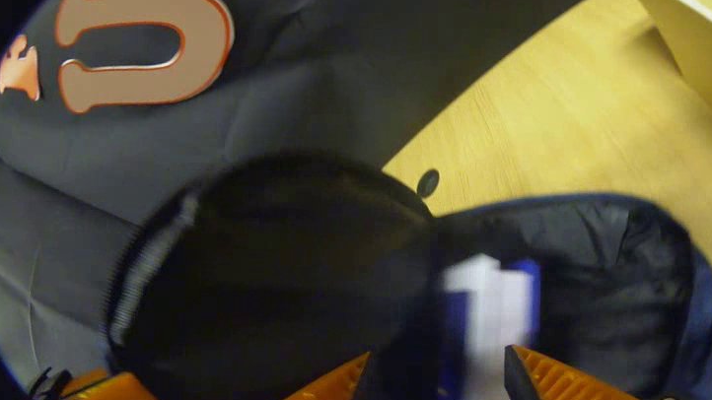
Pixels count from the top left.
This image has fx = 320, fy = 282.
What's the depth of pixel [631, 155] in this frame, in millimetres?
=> The camera is 219 mm from pixel [631, 155].
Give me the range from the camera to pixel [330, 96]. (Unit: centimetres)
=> Approximately 48.2 cm.
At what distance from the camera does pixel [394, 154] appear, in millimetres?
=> The depth is 642 mm.
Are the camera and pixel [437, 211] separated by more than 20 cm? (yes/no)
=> Yes
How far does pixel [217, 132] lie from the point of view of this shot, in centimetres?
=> Pixel [217, 132] sits about 50.5 cm away.
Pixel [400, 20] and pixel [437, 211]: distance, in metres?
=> 0.325 m or so.
